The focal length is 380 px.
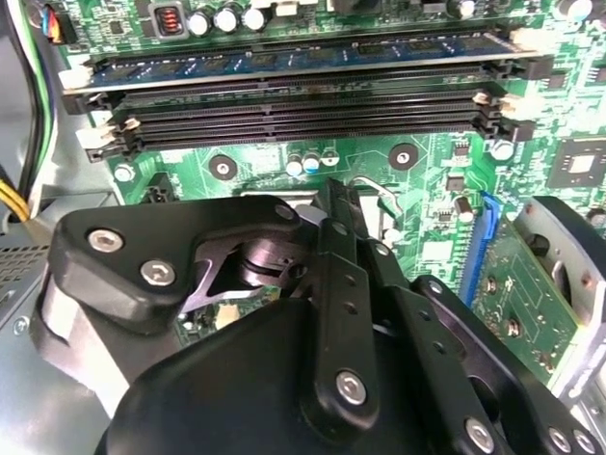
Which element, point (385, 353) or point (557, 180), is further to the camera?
point (557, 180)

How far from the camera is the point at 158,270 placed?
0.07 m

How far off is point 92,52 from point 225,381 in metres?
0.13

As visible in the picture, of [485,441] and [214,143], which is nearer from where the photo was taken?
[485,441]

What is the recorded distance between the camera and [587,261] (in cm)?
11.1

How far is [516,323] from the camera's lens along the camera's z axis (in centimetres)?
14.4

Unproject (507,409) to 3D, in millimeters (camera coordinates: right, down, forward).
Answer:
(47, 42, 87)

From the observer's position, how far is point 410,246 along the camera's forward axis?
18.6cm

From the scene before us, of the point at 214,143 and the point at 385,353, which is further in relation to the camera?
the point at 214,143

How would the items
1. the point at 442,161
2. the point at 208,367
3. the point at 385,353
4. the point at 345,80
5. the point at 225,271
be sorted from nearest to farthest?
the point at 208,367, the point at 385,353, the point at 225,271, the point at 345,80, the point at 442,161

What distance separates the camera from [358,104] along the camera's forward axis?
0.14m

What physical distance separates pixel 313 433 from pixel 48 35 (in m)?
0.14

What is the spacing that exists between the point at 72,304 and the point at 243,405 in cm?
3.7

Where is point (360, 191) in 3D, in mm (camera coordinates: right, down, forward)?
(25, -16, 167)

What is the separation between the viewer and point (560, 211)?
0.13 metres

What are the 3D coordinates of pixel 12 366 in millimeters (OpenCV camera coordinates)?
(-94, 45, 122)

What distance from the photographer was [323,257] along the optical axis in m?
0.10

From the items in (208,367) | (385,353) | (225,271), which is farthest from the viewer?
(225,271)

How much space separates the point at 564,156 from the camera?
15.3 cm

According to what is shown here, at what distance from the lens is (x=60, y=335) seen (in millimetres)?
74

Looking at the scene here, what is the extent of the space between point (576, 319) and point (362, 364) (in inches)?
3.20

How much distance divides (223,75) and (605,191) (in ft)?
0.54

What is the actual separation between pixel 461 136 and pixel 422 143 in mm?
15
